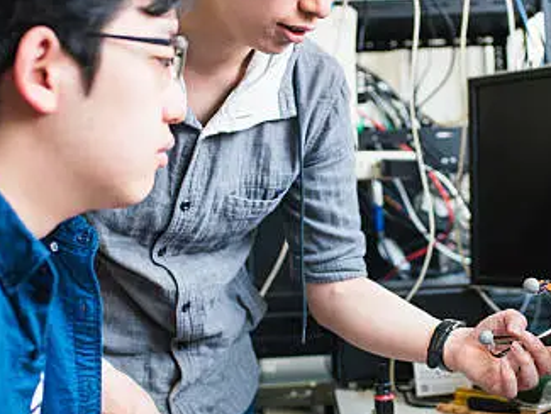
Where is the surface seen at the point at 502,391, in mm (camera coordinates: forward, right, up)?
(1083, 322, -261)

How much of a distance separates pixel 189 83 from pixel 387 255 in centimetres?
62

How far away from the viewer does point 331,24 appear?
1.64 metres

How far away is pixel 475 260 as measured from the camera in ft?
4.61

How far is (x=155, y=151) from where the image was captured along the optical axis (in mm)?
829

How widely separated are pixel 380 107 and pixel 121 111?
129cm

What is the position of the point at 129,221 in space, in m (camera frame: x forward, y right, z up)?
(1.17, -0.21, -0.02)

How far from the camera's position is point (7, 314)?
782mm

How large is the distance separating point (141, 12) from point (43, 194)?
0.21m

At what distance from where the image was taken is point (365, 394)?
1463 mm

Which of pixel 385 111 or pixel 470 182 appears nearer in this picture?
pixel 470 182

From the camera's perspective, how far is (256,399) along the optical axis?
157cm

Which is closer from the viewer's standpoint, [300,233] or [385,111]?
[300,233]

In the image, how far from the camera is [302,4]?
106cm

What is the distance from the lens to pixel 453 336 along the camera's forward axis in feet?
3.79

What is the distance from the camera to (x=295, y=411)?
187cm

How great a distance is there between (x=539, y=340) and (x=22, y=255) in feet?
2.19

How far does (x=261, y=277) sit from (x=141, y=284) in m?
0.46

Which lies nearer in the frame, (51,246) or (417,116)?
(51,246)

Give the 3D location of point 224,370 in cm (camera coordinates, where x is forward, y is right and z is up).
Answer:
(128, -8, -26)

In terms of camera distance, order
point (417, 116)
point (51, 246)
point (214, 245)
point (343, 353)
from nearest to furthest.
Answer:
point (51, 246) < point (214, 245) < point (343, 353) < point (417, 116)

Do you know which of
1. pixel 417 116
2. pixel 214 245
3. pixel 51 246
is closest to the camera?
pixel 51 246

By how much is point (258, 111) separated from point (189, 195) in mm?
173
